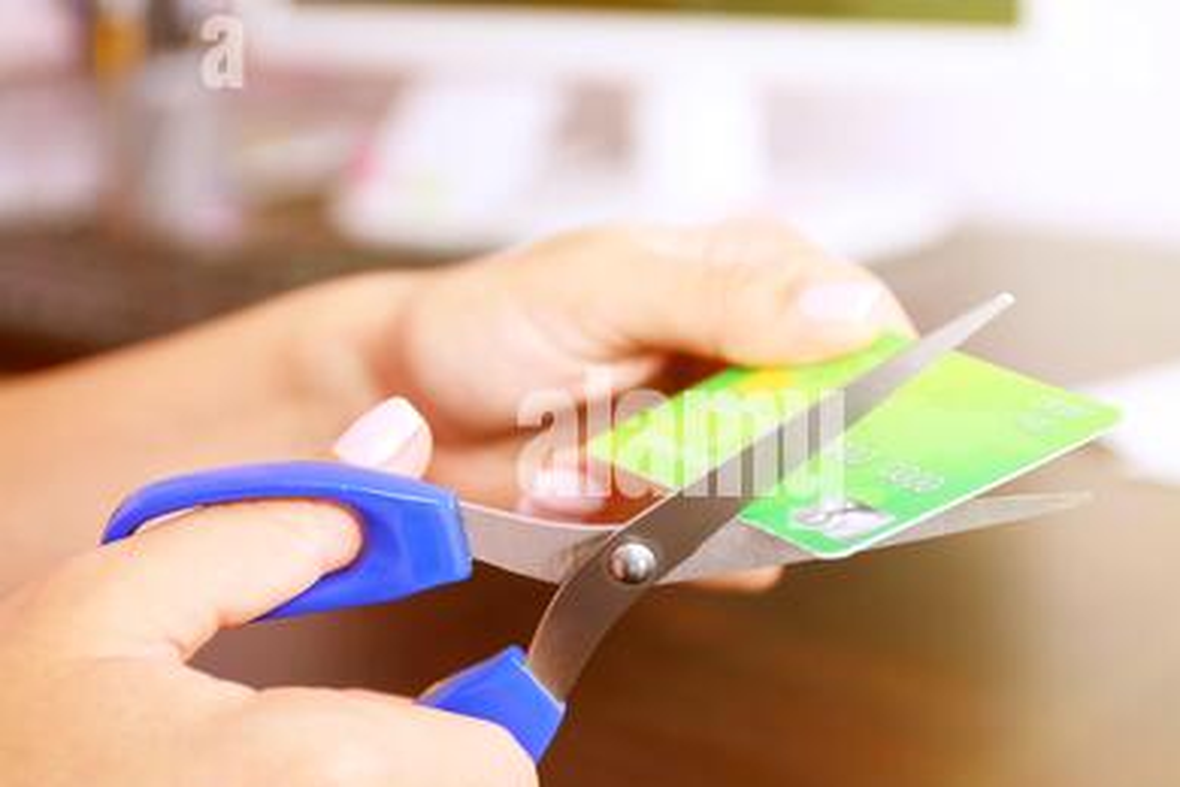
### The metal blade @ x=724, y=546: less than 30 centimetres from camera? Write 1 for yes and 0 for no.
0

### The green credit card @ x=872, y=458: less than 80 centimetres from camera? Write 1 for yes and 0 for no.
1

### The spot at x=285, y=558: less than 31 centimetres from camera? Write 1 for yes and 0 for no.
0

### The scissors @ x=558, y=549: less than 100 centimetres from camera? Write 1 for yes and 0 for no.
1

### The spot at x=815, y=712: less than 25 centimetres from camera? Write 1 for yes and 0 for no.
0

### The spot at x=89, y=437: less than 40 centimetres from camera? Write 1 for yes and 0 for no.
0

